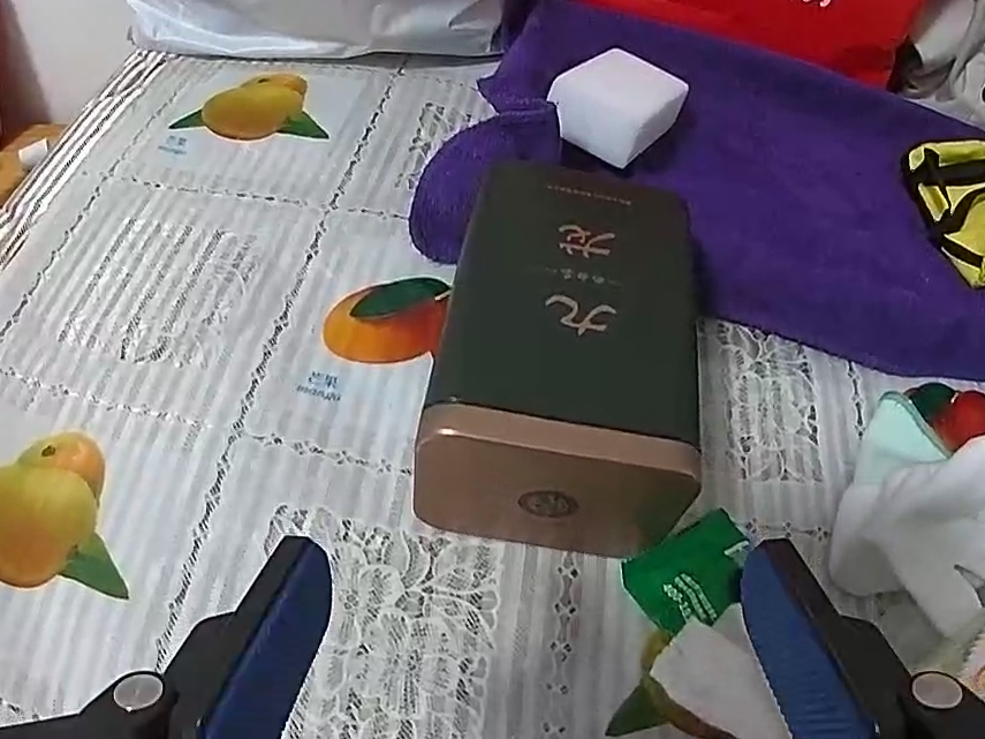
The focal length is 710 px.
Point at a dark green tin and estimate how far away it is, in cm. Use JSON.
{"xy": [567, 359], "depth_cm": 20.2}
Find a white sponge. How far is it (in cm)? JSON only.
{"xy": [616, 105], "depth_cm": 32.1}
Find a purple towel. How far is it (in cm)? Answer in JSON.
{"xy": [792, 209], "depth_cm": 36.3}
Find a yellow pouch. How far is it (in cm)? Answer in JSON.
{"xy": [975, 209], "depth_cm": 36.9}
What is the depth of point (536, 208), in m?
0.24
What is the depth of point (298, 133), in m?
0.34
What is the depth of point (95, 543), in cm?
20.2
